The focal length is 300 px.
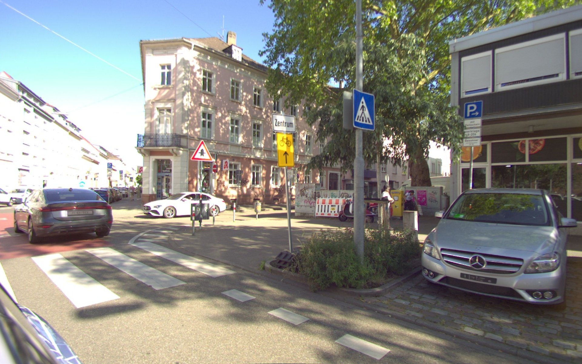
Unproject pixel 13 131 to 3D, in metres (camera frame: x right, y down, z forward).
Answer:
(-32.52, -5.74, 35.96)

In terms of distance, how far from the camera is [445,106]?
764cm

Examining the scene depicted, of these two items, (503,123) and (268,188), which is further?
(268,188)

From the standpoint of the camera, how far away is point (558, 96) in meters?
9.94

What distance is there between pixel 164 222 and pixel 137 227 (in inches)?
99.5

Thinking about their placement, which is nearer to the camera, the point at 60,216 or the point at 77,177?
the point at 60,216

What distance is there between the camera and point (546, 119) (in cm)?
853

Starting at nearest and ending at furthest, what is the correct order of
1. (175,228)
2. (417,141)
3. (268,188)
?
(417,141) < (175,228) < (268,188)

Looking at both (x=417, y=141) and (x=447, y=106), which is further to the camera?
(x=447, y=106)

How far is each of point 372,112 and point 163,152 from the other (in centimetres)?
2005

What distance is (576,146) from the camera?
9.61 m

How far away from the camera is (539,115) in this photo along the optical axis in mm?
8600

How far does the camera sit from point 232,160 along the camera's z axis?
25665 millimetres

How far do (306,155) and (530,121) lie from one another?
24761mm

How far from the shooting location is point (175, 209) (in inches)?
638

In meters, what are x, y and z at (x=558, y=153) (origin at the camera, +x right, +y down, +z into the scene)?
(8.90, -0.87, 9.88)

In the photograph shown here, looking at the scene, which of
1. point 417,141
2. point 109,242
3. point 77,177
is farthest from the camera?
point 77,177

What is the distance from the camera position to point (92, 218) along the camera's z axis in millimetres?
8096

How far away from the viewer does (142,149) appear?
2196 cm

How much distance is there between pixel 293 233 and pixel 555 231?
7716mm

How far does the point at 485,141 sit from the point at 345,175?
3578 millimetres

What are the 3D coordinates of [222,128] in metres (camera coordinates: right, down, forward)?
(-5.25, -4.18, 24.96)

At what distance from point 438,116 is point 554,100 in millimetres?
6175
